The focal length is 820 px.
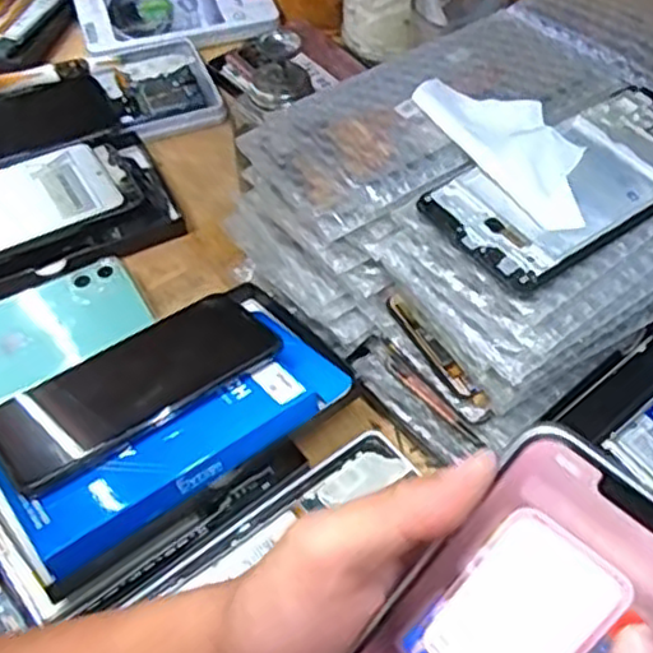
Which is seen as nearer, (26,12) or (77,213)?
(77,213)

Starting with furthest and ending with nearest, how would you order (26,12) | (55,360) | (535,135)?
(26,12) → (55,360) → (535,135)

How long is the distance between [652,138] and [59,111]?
1.324 ft

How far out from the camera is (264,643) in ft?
0.86

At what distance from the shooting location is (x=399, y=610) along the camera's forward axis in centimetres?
26.9

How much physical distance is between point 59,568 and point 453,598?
0.18m

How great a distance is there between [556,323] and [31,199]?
34.7cm

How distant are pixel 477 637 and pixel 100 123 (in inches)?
17.74

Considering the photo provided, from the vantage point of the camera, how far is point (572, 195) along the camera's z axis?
0.37 meters

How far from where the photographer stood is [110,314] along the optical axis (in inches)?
19.13

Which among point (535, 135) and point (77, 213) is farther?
point (77, 213)

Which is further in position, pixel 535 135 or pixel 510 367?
pixel 535 135

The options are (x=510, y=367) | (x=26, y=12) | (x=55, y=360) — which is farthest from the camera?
(x=26, y=12)

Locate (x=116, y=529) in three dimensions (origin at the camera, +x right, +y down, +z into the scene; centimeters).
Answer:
(-9.0, 8.7, 36.2)

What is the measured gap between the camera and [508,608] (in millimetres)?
259

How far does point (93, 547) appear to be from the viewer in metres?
0.36

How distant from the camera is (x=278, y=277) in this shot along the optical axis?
1.437 ft

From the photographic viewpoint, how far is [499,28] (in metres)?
0.47

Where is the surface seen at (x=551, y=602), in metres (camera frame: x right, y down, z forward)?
(0.070, 0.085, 0.254)

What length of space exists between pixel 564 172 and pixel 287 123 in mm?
141

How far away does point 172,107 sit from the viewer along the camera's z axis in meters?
0.60

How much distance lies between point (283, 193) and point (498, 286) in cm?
12.5

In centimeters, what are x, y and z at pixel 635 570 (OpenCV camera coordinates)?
(9.3, 7.3, 24.6)
